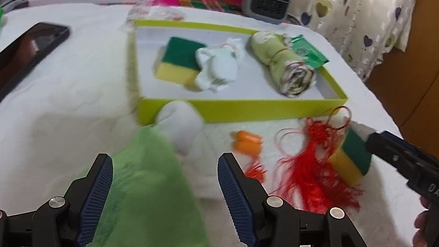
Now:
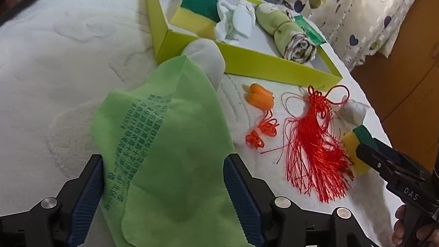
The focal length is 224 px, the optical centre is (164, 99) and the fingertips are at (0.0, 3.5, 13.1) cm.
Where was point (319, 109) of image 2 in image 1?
[320, 141]
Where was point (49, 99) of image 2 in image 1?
[45, 169]
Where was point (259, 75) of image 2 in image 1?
[249, 118]
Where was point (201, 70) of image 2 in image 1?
[166, 138]
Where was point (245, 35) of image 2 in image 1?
[230, 79]
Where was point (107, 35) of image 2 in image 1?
[94, 101]
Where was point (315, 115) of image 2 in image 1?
[314, 150]
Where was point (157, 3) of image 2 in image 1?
[137, 62]
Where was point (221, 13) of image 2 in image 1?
[201, 63]
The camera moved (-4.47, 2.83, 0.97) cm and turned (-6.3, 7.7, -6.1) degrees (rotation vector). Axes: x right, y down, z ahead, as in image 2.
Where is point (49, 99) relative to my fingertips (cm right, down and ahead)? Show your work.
Same point in image 1: (45, 169)
Lens distortion: too large to triangulate
Depth ≈ 14.0 cm
Right of the camera ≈ -7.9 cm
Down from the camera ≈ 0.0 cm
From the fingertips = (right, down, depth) − fingertips = (-7.9, 0.0, 14.0) − (0.0, 3.5, 13.1) = (-7.9, -3.5, 0.9) cm
If I closed now, would that point be between the fingertips? no
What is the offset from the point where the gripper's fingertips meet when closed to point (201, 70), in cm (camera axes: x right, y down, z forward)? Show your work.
Same point in image 1: (166, 138)
Lens distortion: small
Corrected for the turn = (166, 138) rotated by (6.3, -7.7, 6.1) degrees = (133, 112)
Parallax in x = 133 − 201 = -68 px
Pixels from centre = 133 − 164 = -31 px
Depth = (focal length × move right − pixels from centre × move ahead) / parallax = (224 × (-4.47) − (-31) × 0.97) / (-68) = (-1001.28 − (-30.07)) / (-68) = -971.21 / (-68) = 14.3 cm
Right of the camera = (x − centre x) × depth / focal length = (201 − 164) × 14.3 / 224 = 2.4 cm
Down from the camera = (y − centre y) × depth / focal length = (70 − 99) × 14.3 / 224 = -1.9 cm
From the fingertips = (right, down, depth) − fingertips = (2.4, -1.9, 14.3) − (0.0, 3.5, 13.1) = (2.4, -5.4, 1.2) cm
If I closed now, would that point be between the fingertips? no
